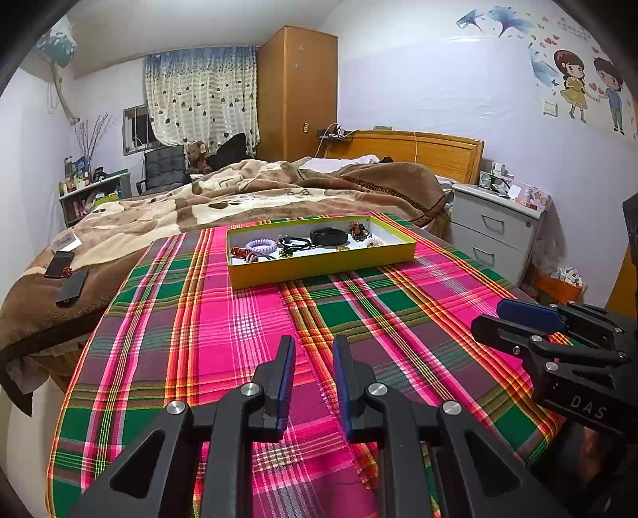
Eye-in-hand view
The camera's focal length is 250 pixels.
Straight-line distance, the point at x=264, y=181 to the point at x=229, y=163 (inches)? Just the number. 53.8
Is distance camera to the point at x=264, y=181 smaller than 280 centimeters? Yep.
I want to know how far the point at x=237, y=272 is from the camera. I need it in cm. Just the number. 28.4
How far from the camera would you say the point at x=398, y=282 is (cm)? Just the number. 31.5
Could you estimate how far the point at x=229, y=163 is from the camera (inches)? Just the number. 85.9
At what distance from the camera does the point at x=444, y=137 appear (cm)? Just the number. 113.7
